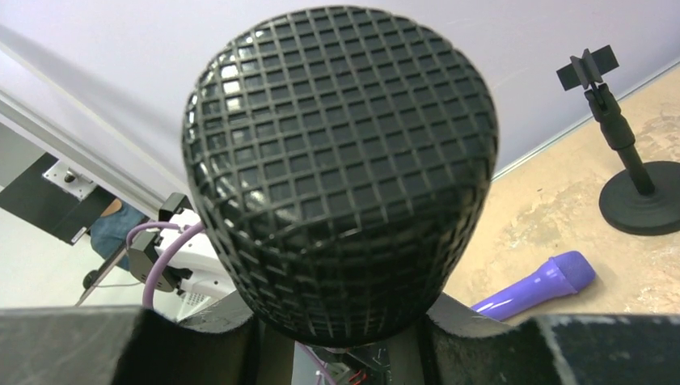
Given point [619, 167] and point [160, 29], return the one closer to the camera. Pretty sure it's point [619, 167].
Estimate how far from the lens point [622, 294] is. 39.5 cm from the camera.
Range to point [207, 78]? Around 6.4 cm.
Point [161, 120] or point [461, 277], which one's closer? It's point [461, 277].
